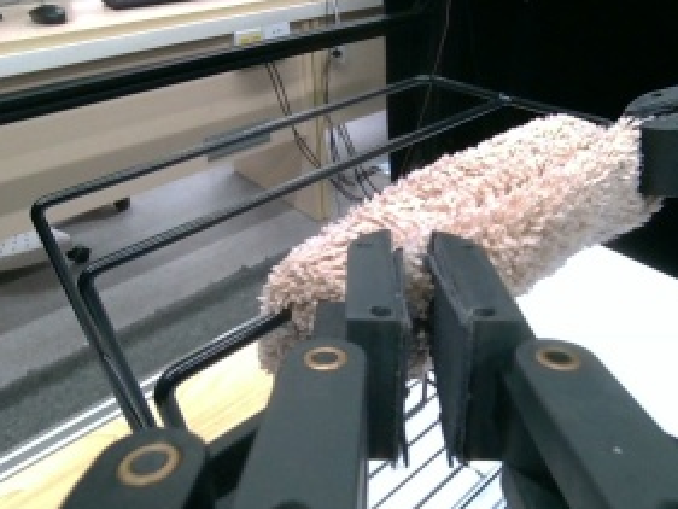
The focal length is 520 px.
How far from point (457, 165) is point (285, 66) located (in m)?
1.41

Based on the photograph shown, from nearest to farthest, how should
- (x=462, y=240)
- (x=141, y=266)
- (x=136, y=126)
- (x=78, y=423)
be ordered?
(x=462, y=240) < (x=78, y=423) < (x=136, y=126) < (x=141, y=266)

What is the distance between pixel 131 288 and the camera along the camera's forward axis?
153.6 cm

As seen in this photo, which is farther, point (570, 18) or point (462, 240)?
point (570, 18)

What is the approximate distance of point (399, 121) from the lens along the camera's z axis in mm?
1447

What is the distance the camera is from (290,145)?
1.69 meters

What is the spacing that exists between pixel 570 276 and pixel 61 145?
3.693 feet

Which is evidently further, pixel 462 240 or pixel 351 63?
pixel 351 63

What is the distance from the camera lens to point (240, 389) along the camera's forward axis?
46.4 cm

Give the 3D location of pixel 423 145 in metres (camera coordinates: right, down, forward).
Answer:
(0.240, -0.308, 1.469)

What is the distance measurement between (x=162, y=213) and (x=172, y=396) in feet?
6.21

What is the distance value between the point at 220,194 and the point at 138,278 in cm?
53.4

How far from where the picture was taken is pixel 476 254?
0.09m

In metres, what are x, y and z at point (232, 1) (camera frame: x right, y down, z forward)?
(-0.277, -0.663, 1.358)

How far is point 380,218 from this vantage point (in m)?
0.12

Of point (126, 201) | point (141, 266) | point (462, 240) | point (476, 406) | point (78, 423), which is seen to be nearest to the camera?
point (476, 406)

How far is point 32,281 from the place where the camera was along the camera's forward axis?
1.59 metres

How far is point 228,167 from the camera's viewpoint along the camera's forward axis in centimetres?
217.8

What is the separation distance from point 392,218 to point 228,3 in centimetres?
137.9

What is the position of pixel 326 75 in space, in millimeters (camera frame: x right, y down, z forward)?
(-35, -528, 1536)

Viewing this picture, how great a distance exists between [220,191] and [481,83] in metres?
1.05

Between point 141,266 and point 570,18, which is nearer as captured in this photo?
point 570,18

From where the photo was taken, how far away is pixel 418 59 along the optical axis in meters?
1.35
